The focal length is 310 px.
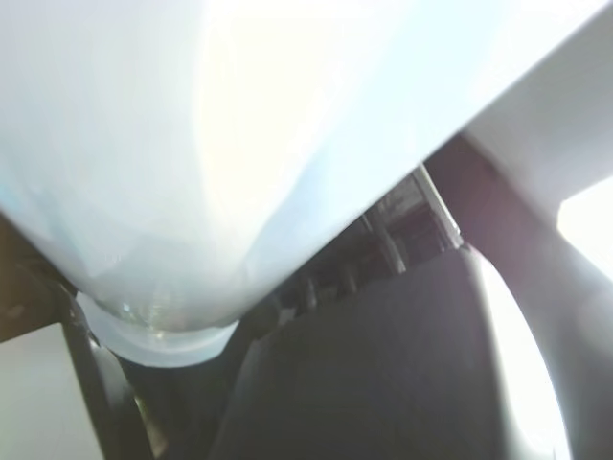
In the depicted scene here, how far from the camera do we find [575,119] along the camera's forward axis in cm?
38.0

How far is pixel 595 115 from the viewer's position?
14.44 inches

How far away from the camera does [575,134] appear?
0.388m

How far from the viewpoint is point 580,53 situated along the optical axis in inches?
13.58

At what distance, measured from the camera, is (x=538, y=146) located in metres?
0.419

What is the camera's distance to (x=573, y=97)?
1.213ft
